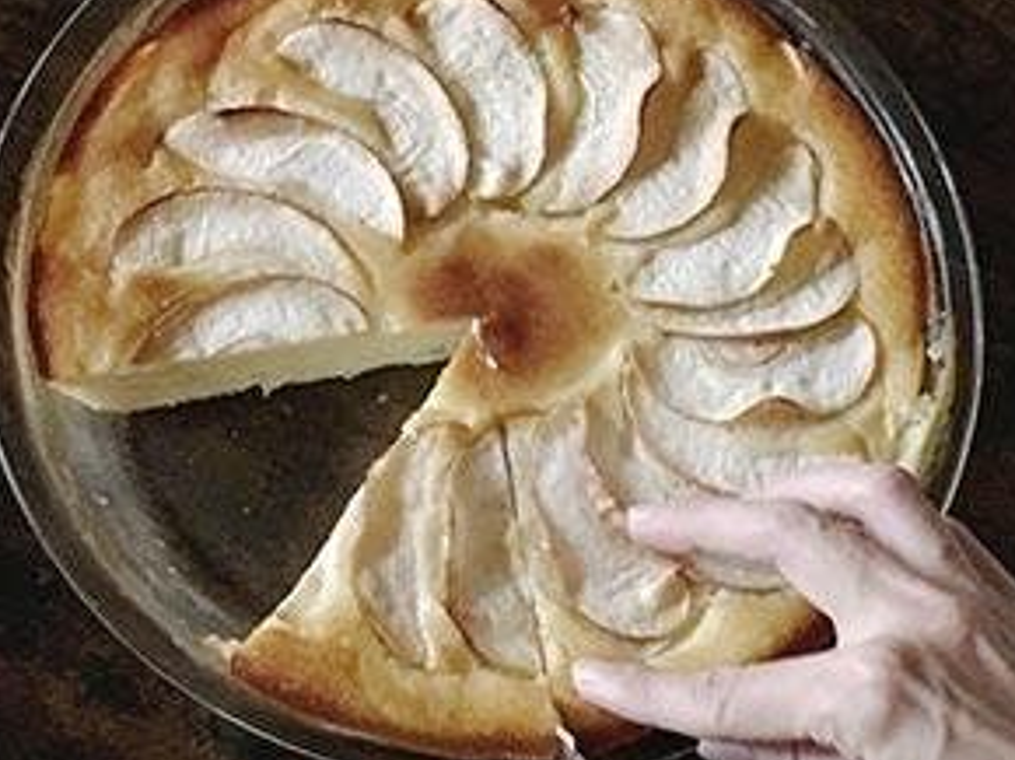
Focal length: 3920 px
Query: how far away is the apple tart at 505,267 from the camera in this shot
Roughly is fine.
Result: That's 1021 millimetres.
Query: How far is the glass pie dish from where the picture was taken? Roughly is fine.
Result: Around 1010 millimetres.
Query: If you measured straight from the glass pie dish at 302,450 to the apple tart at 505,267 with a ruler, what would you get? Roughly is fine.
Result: About 71 millimetres.
